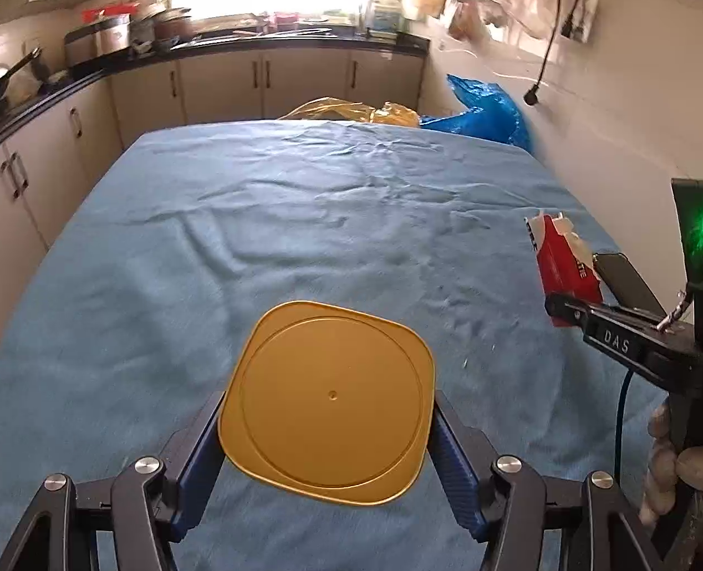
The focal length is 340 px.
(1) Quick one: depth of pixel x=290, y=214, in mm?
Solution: Approximately 311 mm.
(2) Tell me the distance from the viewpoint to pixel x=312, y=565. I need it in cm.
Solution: Approximately 12.0 cm.
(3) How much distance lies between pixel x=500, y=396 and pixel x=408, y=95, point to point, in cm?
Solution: Approximately 153.7 cm.
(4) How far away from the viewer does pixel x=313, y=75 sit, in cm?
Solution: Approximately 127.1 cm.
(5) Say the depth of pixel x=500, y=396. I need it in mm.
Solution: Approximately 200 mm.
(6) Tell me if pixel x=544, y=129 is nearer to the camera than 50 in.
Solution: Yes.
